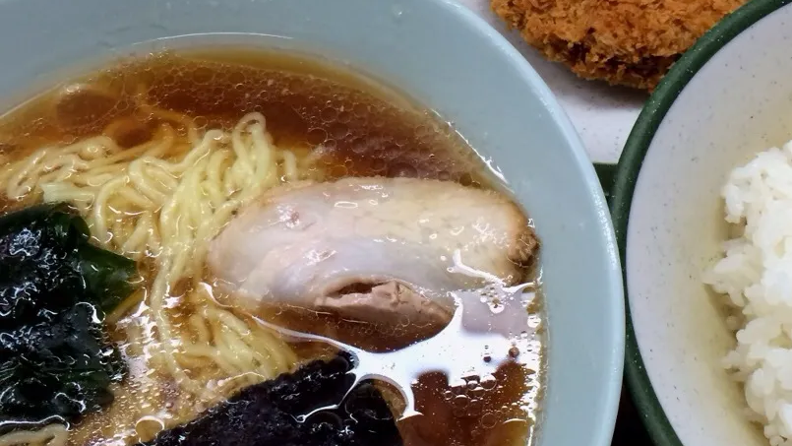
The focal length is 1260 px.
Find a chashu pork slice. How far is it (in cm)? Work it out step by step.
Position in the image: (371, 248)
Opposite edges: (209, 257), (536, 239)
Size in the image = sqrt((536 - 209)**2 + (257 - 239)**2) = 327 px
Physical size ~ 7.9 cm
Distance from the camera = focal length * physical size / size in the image = 1260 * 7.9 / 327 = 30.4 cm
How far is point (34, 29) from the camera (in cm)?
29.8
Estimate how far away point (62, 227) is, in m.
0.30
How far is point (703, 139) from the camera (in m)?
0.30
